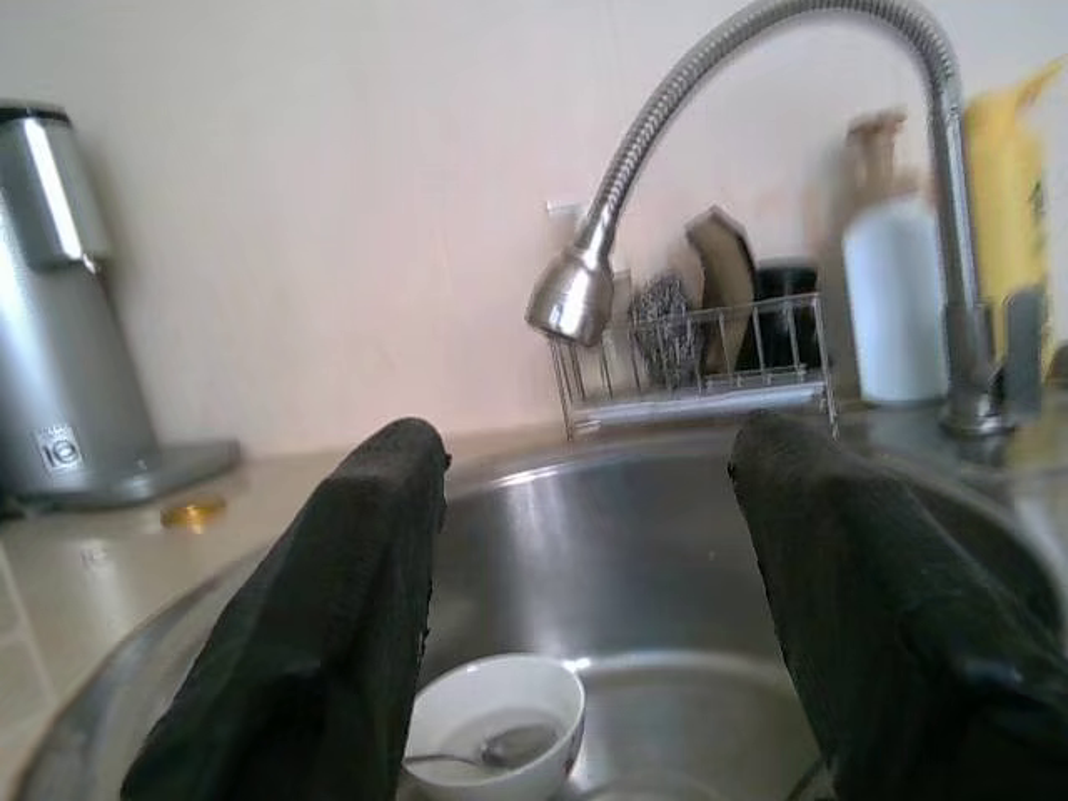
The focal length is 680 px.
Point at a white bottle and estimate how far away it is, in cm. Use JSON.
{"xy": [895, 287], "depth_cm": 43.8}
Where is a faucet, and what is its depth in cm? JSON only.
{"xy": [569, 307], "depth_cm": 33.5}
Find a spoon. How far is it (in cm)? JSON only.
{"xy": [518, 746], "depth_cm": 42.0}
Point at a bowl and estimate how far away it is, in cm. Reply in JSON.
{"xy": [491, 696], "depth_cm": 45.4}
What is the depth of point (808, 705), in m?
0.075
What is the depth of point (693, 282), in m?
0.539
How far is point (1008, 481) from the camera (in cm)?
32.9
